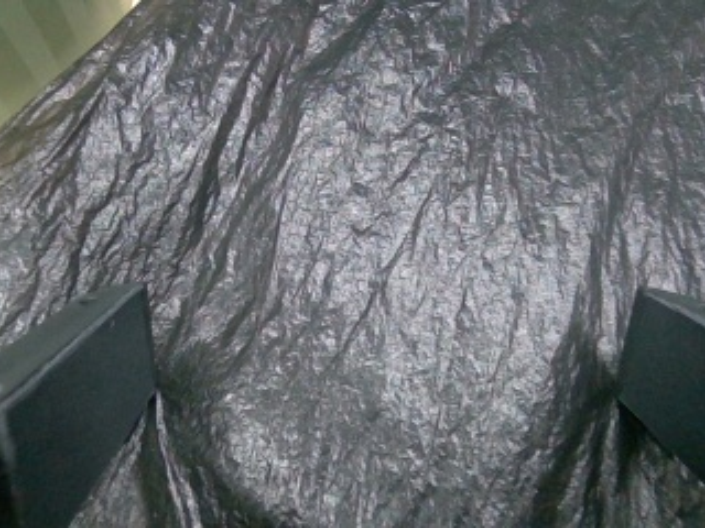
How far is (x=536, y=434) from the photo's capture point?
0.353 ft

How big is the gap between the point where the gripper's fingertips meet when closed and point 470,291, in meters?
0.026

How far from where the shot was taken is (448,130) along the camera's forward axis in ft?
0.482

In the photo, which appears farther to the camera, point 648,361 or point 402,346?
point 402,346

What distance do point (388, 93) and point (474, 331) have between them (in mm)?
79

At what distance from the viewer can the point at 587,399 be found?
0.346 ft

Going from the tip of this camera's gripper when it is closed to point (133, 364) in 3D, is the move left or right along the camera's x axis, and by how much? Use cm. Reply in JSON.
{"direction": "left", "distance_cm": 4.1}

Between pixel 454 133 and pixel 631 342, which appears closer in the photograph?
pixel 631 342

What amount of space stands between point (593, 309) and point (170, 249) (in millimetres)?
109

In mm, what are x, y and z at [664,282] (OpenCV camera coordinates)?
(74, 4, 115)

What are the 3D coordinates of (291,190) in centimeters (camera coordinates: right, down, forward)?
(-1.7, -2.0, 13.2)

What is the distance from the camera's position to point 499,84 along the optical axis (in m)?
0.156

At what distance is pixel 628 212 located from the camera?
0.434 ft

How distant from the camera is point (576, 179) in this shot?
138 millimetres

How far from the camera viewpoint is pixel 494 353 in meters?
0.114

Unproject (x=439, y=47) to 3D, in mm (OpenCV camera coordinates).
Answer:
(29, -72, 159)

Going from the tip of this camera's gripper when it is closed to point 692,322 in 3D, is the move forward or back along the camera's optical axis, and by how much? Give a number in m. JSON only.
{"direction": "back", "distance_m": 0.041}

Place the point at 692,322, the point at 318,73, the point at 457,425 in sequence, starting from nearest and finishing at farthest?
the point at 692,322, the point at 457,425, the point at 318,73

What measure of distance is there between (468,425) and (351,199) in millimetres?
65

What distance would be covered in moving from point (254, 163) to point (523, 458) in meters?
0.101

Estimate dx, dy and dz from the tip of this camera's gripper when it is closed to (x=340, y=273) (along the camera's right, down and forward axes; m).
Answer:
(-0.008, -0.004, 0.011)

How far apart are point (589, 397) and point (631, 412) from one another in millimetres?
12

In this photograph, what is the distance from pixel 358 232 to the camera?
129 mm

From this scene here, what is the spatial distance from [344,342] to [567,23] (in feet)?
0.462

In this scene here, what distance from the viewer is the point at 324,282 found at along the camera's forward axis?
0.122 m

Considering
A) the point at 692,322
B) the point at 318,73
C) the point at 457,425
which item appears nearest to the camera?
the point at 692,322

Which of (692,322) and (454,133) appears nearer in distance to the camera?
(692,322)
